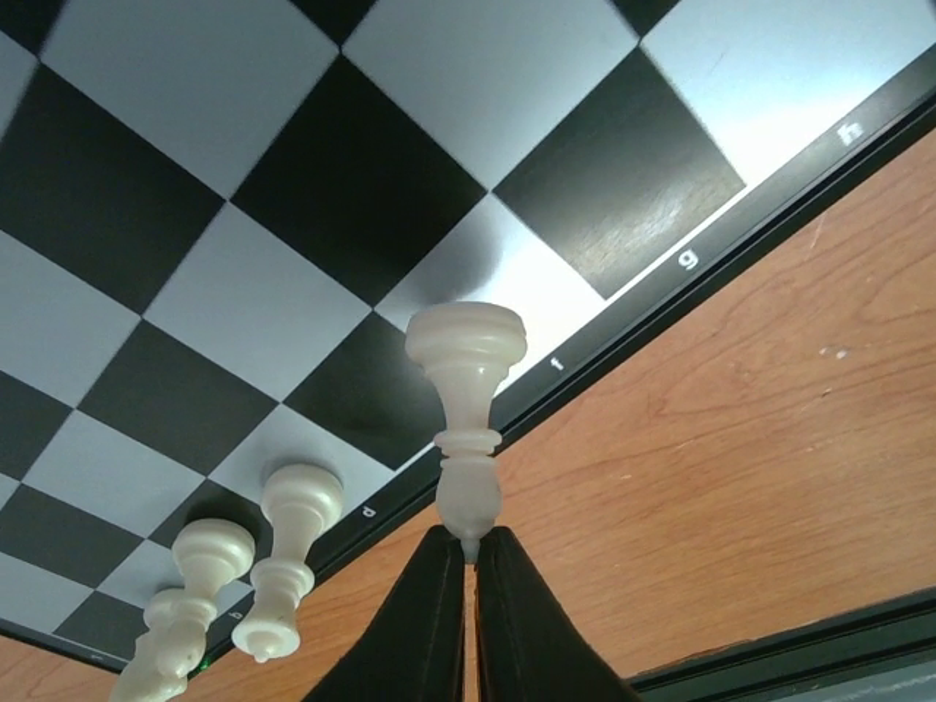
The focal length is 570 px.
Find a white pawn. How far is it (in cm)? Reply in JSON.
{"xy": [303, 500], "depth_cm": 12.8}
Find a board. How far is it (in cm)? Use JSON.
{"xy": [244, 183], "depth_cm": 9.5}
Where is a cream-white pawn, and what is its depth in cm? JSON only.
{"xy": [212, 552], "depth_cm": 13.9}
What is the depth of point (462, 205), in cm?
9.8
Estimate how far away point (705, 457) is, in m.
0.159
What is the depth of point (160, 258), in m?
0.102
